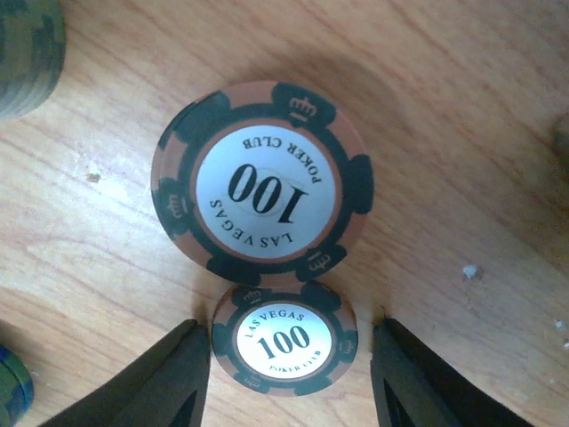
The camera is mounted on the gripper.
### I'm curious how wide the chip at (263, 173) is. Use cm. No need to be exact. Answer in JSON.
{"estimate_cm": 4}

